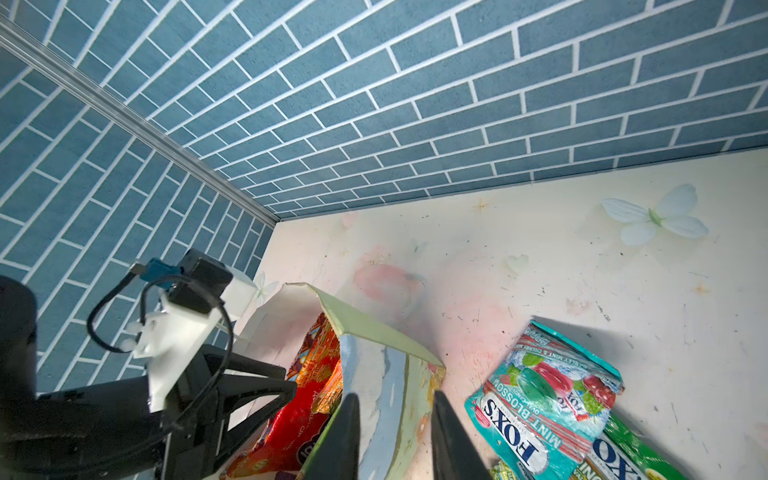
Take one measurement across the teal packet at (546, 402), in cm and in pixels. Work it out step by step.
Physical size ≈ 16.1 cm
Edge pixels: (501, 458), (589, 352)
Size in the image = √((589 − 501)² + (458 − 352)²) = 138 px
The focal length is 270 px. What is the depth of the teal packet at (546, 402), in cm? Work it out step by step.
Depth = focal length × physical size / size in the image = 270 × 16.1 / 138 = 31.5 cm
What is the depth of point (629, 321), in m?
0.35
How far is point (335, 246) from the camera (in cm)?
69.3
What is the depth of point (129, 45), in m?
0.45
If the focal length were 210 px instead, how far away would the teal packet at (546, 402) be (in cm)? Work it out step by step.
Depth = focal length × physical size / size in the image = 210 × 16.1 / 138 = 24.5 cm
